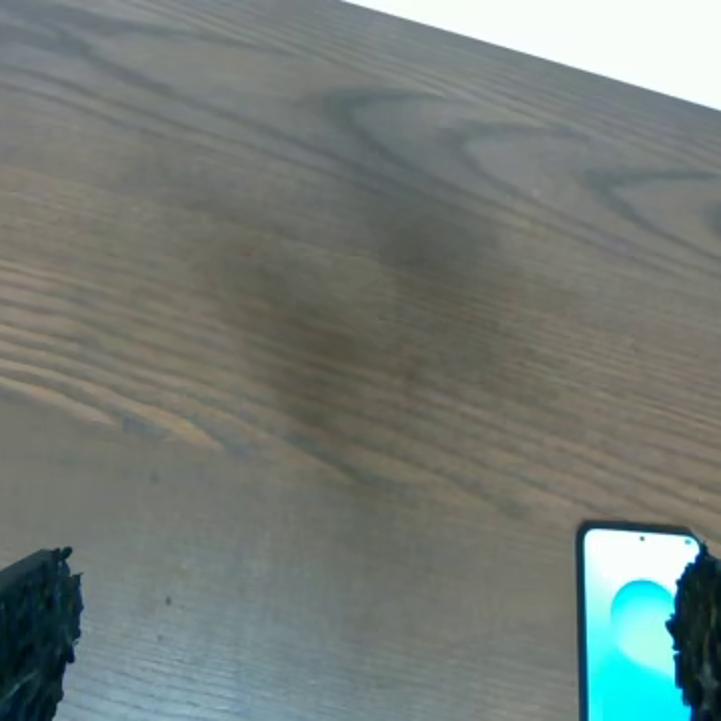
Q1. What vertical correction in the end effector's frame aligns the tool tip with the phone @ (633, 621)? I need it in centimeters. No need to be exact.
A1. down 22

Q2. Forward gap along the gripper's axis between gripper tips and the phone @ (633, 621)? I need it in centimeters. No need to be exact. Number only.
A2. 19

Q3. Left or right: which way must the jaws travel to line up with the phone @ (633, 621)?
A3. right

